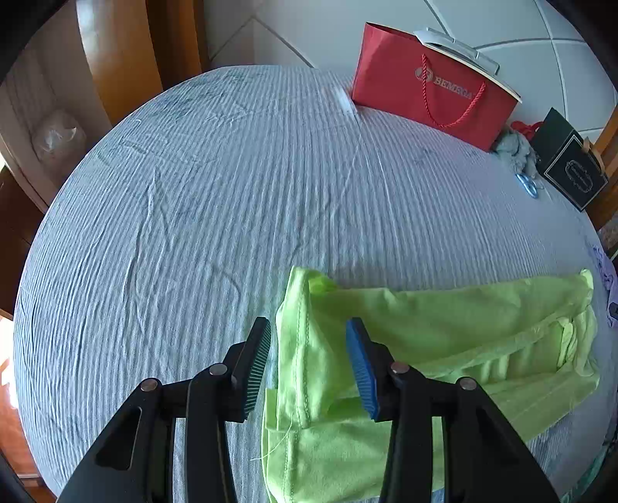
Can you tell me whether the red bag @ 433,81 or the spot at 481,329 is closer to the camera? Tell me briefly. -> The spot at 481,329 is the nearer one.
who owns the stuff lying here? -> can't tell who owns it from a photo.
Tell me if the spot at 433,388 is beyond 4.3 cm from the camera. -> yes
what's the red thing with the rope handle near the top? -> it looks like a paper shopping bag.
For this image, is the camera closer to the green garment @ 425,348 or not, when compared with the striped bedspread @ 232,193? -> yes
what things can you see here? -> green cloth, red bag, dark box or bag, scissors-like blue handles, grey-blue striped cover, two black grippers
